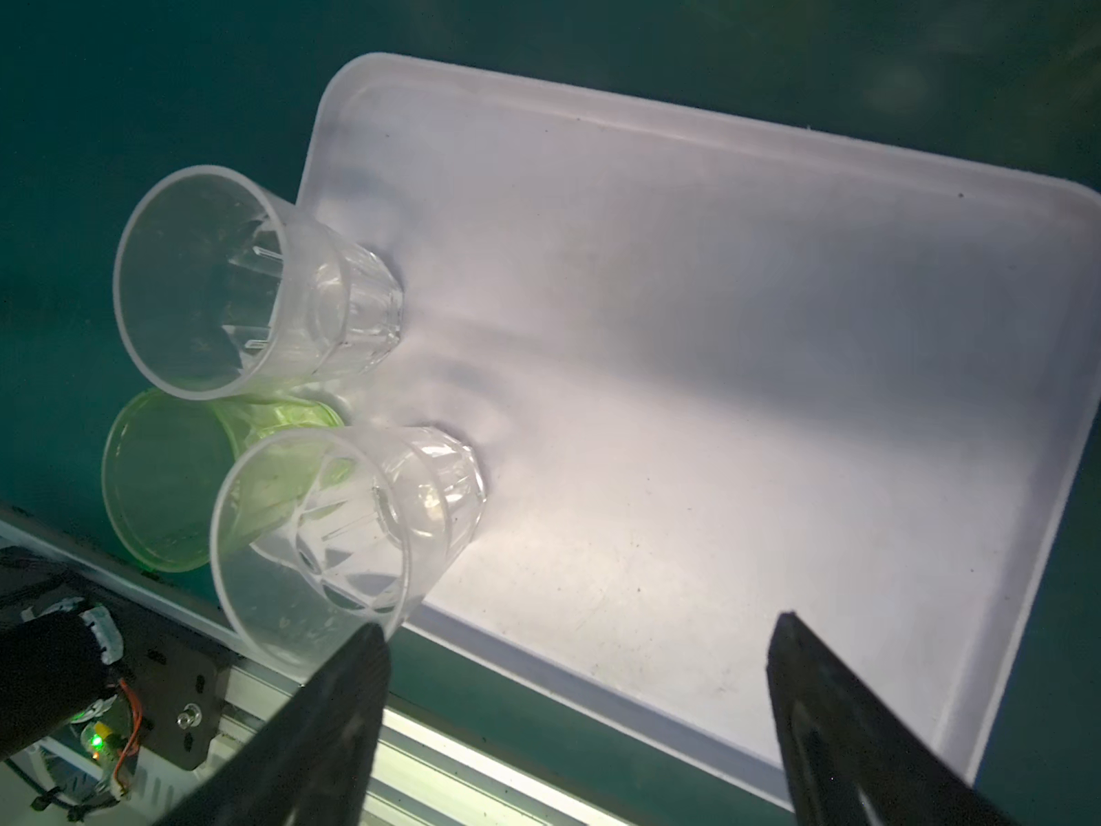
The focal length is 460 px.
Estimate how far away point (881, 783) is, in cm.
6.2
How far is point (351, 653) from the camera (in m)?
0.081
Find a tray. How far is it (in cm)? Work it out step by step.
Pixel: (759, 345)
Edge pixels: (362, 381), (1059, 518)
Apparent size = sqrt((1059 - 362)^2 + (518 - 381)^2) = 710 px
True size: about 32.9 cm
Distance = focal length * true size / apparent size = 460 * 32.9 / 710 = 21.3 cm
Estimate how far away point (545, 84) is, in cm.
23.5
